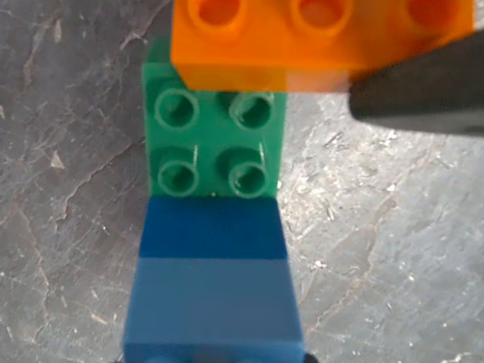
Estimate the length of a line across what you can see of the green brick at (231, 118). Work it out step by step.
Physical span ≈ 3.1 cm
Opposite edges: (144, 118), (285, 118)
Apparent span = 285 − 144 = 141 px
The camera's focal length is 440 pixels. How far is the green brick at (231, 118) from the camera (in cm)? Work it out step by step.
Depth = focal length × physical span ÷ apparent span = 440 × 3.1 ÷ 141 = 9.7 cm
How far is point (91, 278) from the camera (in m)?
0.169
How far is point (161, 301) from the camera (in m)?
0.081
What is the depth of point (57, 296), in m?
0.173
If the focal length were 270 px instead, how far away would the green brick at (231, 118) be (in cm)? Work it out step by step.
Depth = focal length × physical span ÷ apparent span = 270 × 3.1 ÷ 141 = 5.9 cm
